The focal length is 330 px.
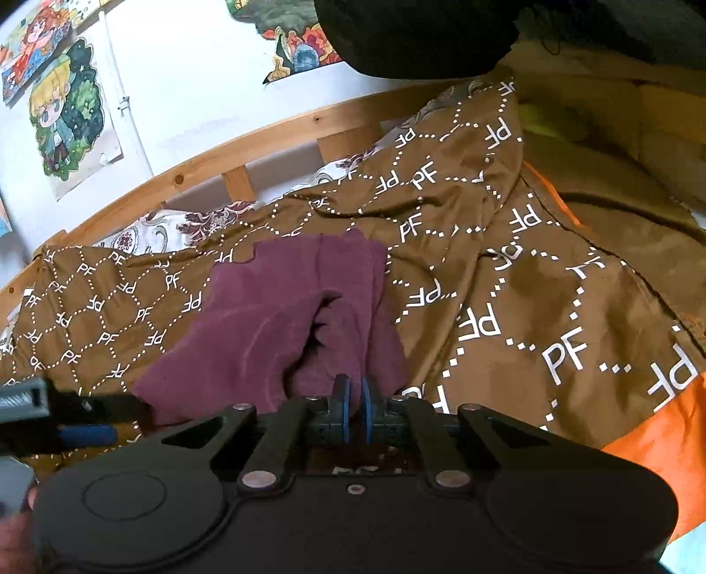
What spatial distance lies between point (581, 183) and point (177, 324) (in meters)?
0.50

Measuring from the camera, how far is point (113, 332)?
1.298 feet

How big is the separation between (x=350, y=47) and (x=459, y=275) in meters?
0.30

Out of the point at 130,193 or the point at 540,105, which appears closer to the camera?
the point at 540,105

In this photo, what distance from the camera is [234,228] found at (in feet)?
1.55

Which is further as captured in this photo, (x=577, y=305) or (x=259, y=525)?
(x=577, y=305)

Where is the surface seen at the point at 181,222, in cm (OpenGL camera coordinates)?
(-33.5, 15.7, -55.0)

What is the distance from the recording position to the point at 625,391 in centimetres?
13.1

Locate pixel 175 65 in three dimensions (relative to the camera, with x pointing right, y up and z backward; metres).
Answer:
(-0.369, 0.485, -0.456)

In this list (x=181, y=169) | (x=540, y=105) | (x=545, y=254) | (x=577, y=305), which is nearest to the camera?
(x=577, y=305)

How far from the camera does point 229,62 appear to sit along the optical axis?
480 millimetres

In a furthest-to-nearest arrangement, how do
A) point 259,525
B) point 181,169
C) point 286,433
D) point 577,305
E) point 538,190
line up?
point 181,169 → point 538,190 → point 577,305 → point 286,433 → point 259,525

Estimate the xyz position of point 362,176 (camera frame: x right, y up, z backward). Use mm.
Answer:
(6, 171, -418)

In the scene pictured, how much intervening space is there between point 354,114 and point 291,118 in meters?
0.11

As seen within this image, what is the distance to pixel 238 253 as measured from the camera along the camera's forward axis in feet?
1.39

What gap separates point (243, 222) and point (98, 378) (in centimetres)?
31.5

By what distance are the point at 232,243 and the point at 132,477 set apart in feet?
1.44

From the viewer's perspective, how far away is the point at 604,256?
0.18 m

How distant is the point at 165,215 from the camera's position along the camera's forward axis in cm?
55.3

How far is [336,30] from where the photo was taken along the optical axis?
29.4cm

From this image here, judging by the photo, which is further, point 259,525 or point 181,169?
point 181,169

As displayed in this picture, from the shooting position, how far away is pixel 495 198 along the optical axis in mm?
287

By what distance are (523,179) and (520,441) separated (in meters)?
0.30
